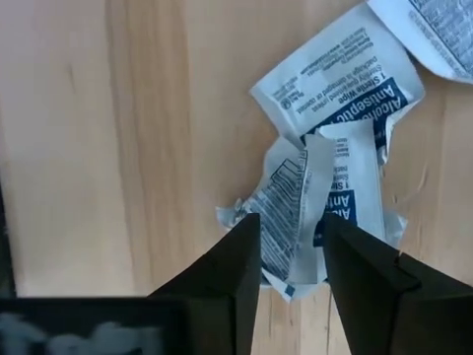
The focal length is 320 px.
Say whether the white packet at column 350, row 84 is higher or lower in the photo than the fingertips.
Higher
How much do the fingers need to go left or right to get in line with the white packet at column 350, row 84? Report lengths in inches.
Right 0.6in
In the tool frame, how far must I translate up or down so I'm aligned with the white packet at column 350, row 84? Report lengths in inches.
Up 1.9in
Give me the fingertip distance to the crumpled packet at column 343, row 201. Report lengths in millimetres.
Around 18mm
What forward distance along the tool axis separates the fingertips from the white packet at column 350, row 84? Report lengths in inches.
Around 0.4in
